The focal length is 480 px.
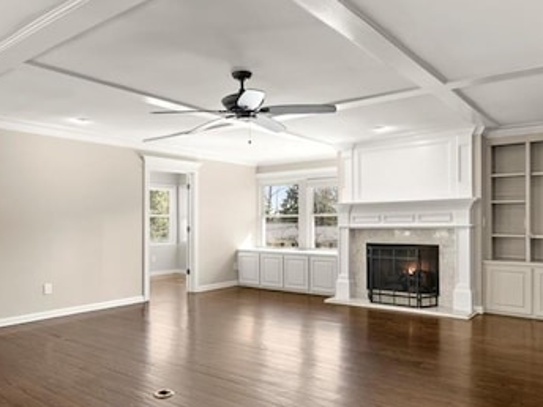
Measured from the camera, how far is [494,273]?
20.7 ft

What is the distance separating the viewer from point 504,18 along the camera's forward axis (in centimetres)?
298

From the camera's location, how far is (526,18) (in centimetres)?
298

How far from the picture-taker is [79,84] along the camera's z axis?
4.31 meters

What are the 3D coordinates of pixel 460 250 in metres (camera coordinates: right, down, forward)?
(2.54, 0.63, 6.40)

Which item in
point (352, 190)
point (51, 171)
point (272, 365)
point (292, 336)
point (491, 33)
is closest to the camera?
point (491, 33)

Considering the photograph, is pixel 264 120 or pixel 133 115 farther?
pixel 133 115

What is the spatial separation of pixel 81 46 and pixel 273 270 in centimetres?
591

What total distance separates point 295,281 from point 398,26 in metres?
5.86

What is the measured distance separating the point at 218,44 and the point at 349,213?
14.9ft

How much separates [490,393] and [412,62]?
2.53 meters

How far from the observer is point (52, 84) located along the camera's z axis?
4316 millimetres

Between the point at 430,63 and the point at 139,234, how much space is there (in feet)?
16.6

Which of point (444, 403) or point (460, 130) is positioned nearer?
point (444, 403)

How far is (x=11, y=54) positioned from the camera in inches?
139

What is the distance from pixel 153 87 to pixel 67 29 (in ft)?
4.52

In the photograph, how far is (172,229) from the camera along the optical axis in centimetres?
1130

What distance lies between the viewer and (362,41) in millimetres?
3276

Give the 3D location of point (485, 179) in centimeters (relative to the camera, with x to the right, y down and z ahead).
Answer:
(290, -32, 648)

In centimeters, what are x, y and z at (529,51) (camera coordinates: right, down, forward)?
(190, -111, 354)

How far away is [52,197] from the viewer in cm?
627

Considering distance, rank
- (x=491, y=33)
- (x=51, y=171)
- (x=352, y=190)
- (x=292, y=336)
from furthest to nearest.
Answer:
1. (x=352, y=190)
2. (x=51, y=171)
3. (x=292, y=336)
4. (x=491, y=33)

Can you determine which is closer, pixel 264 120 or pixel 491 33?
pixel 491 33
